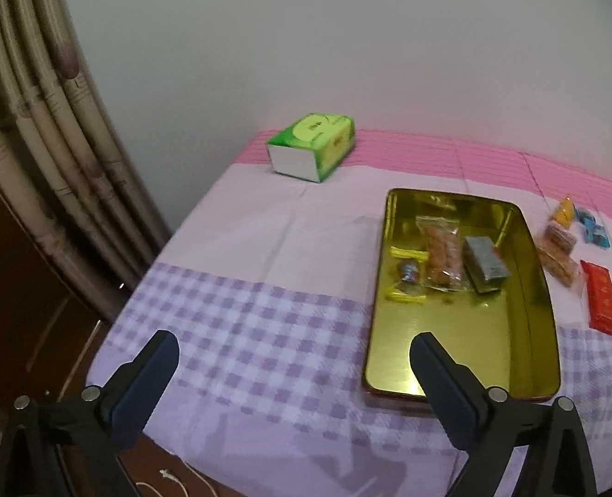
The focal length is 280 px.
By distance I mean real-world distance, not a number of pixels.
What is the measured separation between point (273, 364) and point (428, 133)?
0.501 meters

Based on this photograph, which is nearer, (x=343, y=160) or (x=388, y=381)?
(x=388, y=381)

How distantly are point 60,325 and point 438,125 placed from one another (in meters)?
1.348

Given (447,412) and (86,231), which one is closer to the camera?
(447,412)

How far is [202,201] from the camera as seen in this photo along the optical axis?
447mm

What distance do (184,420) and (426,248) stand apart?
0.313 meters

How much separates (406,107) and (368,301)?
40.2 centimetres

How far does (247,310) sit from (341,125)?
1.078 ft

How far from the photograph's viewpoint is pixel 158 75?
544mm

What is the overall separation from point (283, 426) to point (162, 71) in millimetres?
753

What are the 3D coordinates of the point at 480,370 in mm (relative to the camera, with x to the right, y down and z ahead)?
(164, 112, 209)

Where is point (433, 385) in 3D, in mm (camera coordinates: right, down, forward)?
(45, 47, 83)

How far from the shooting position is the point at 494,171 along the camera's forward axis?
1.321 ft

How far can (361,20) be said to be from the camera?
373mm

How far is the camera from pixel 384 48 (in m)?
0.403

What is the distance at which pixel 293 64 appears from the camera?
0.475 m

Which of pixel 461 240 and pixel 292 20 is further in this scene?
pixel 292 20

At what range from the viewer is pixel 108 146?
2.294 ft

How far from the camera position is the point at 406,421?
19.4cm

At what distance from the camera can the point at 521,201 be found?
0.347 meters

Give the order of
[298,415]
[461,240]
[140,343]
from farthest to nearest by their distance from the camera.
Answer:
[461,240] → [140,343] → [298,415]

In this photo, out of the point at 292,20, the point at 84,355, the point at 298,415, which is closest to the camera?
the point at 298,415

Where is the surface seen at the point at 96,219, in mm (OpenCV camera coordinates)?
(-659, -93, 714)
